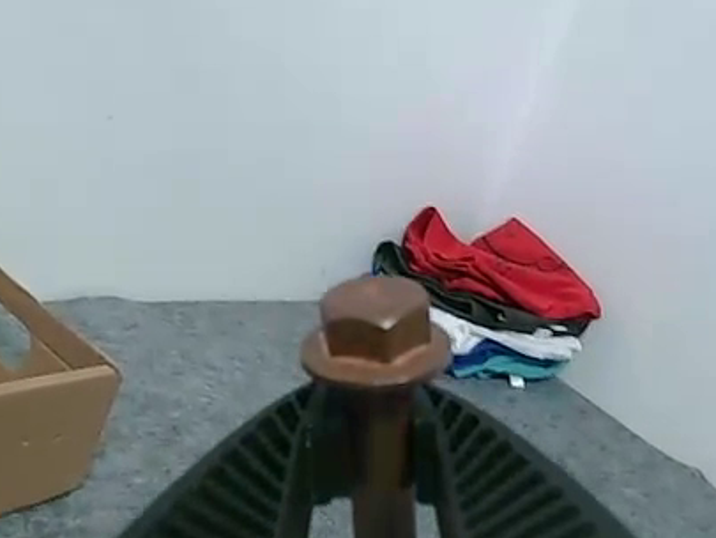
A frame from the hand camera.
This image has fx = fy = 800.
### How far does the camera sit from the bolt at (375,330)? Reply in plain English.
Maybe 115 mm.

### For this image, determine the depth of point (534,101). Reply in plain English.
Close to 794 mm.

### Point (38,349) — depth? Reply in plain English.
Around 415 mm.

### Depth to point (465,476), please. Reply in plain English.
It's 103 mm away.

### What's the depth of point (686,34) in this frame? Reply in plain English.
Roughly 683 mm from the viewpoint.

